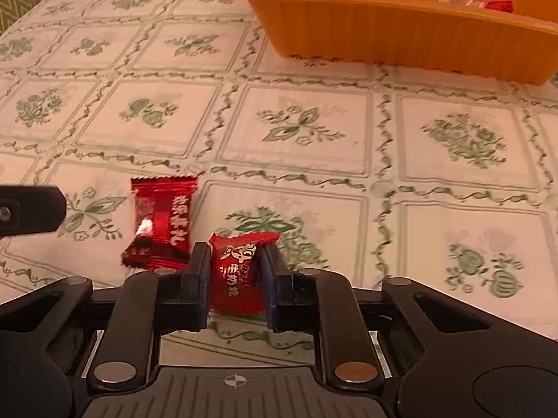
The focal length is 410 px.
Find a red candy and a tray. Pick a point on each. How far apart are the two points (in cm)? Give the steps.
Red candy: at (240, 270), depth: about 12.4 cm
Tray: at (401, 45), depth: about 25.5 cm
Offset across the image: about 15.6 cm
Depth offset = 25.5 - 12.4 = 13.1 cm
Distance = sqrt(offset across the image^2 + depth offset^2) = sqrt(15.6^2 + 13.1^2) = 20.4 cm
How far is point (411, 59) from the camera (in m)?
0.264
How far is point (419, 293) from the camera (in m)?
0.080
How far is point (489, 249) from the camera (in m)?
0.163
